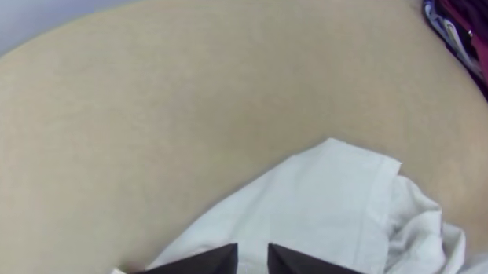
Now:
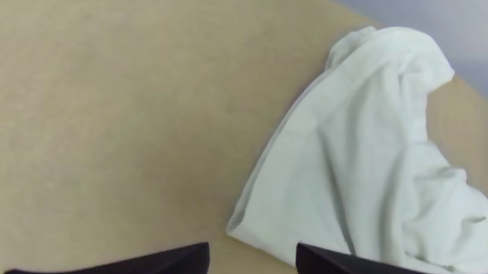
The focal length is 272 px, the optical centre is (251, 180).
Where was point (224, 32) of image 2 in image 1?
[39, 79]
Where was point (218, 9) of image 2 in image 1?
[35, 68]
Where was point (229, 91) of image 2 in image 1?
[45, 112]
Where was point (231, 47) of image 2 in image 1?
[43, 86]
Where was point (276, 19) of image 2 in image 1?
[69, 49]
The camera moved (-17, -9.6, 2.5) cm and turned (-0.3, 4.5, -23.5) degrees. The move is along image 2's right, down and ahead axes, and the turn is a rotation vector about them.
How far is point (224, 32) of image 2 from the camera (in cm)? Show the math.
Same point in image 1: (39, 79)
Lens distortion: too large to triangulate
Estimated depth: about 17.7 cm
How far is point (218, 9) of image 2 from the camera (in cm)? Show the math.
Same point in image 1: (35, 68)
Lens distortion: too large to triangulate
Estimated depth: about 17.7 cm
